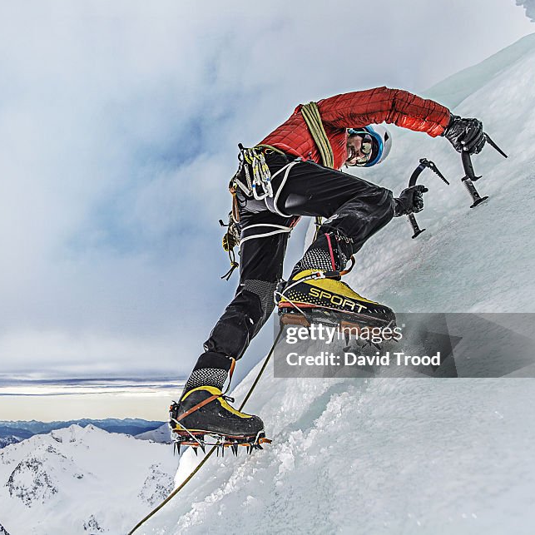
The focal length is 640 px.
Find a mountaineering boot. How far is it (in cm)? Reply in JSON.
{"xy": [329, 288], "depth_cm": 183.4}
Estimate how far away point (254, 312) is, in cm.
215.4
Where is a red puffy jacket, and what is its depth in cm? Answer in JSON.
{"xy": [358, 117], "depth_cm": 239.3}
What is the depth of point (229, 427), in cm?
184.9
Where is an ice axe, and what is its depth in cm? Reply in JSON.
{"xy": [413, 182], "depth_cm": 251.1}
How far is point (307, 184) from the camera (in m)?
2.115
